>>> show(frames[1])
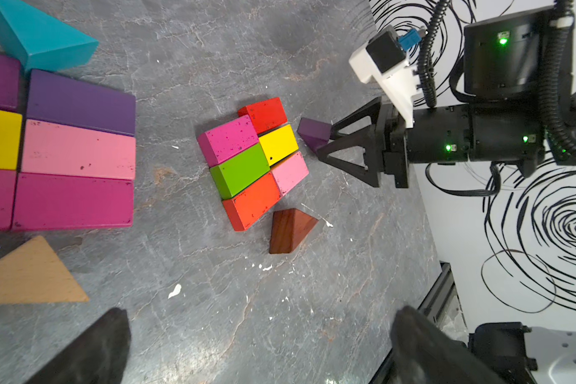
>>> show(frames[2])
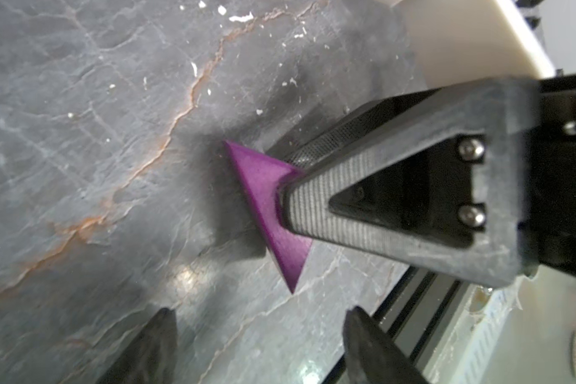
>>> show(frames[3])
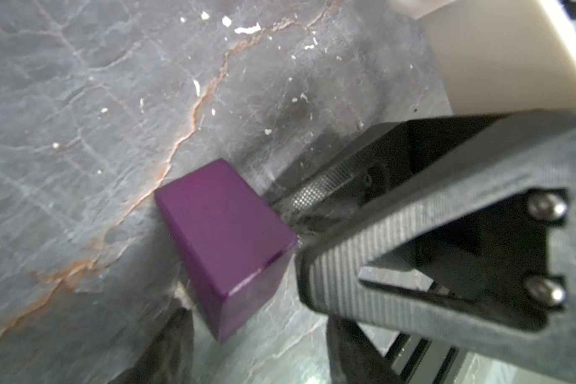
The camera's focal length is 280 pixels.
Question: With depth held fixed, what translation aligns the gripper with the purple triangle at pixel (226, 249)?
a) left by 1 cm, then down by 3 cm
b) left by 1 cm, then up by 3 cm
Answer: b) left by 1 cm, then up by 3 cm

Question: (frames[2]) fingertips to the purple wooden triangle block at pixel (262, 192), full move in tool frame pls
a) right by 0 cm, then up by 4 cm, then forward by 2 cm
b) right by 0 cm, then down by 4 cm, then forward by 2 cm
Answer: a) right by 0 cm, then up by 4 cm, then forward by 2 cm

